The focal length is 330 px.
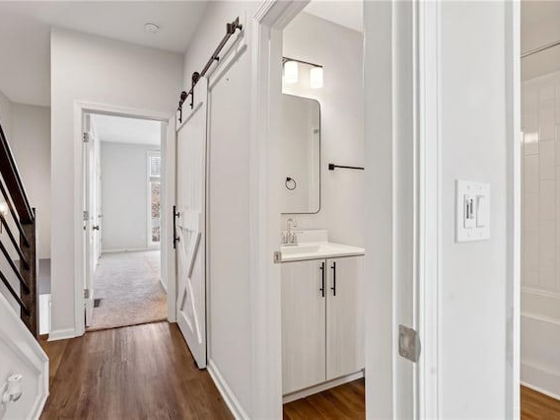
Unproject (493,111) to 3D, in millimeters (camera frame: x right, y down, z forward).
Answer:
(474, -218, 725)

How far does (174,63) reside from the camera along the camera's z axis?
134 inches

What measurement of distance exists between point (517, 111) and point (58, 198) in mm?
3348

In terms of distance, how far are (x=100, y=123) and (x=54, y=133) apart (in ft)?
11.7

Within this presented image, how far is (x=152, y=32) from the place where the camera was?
3.00m

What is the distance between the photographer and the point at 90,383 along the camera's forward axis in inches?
86.8

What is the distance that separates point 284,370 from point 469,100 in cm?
174

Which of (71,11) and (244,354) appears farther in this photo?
(71,11)

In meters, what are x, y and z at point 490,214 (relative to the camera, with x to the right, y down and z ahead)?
(0.46, 0.01, 0.72)

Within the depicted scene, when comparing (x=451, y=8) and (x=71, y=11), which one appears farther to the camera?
(x=71, y=11)

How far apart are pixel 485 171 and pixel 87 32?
11.6 feet

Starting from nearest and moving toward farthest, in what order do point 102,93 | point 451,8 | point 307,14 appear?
point 451,8 < point 307,14 < point 102,93

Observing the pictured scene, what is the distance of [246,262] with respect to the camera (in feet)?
5.61

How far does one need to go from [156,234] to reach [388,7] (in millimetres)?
8976

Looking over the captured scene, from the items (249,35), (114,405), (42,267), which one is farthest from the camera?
(42,267)

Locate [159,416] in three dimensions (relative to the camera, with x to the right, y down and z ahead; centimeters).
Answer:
(-67, 115, 185)

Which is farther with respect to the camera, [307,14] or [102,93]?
[102,93]

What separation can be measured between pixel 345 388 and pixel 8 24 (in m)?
4.06

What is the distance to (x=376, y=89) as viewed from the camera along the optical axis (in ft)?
2.16

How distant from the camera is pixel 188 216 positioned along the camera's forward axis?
2.77m

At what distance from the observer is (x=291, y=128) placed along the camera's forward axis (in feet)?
8.31

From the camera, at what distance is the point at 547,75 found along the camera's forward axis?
2.17 metres

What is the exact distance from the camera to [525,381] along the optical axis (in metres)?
2.21
